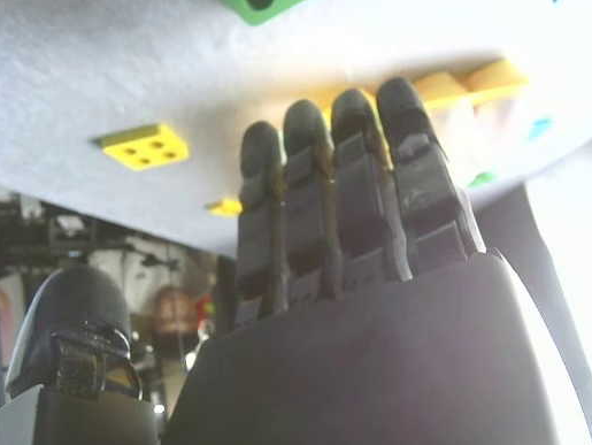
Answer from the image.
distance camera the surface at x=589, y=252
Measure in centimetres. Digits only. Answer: 48.9
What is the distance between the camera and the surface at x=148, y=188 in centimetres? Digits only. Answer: 31.1
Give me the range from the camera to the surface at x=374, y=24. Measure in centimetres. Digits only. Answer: 18.7
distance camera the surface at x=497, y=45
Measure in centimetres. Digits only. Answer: 22.6
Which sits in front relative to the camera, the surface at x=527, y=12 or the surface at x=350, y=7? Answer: surface at x=350, y=7
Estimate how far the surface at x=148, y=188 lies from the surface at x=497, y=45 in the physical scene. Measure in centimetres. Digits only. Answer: 26.2
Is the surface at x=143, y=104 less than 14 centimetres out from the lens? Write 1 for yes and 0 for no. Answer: 0
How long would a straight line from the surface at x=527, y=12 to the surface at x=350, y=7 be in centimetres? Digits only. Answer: 10.3
